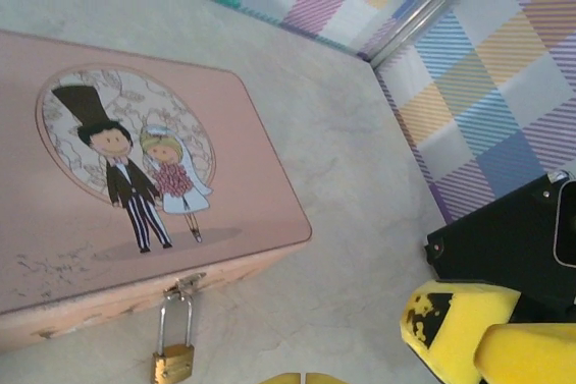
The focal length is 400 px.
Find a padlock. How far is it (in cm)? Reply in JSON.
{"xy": [173, 361], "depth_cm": 28.6}
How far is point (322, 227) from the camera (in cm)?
49.1
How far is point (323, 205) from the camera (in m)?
0.510
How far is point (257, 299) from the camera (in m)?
0.383
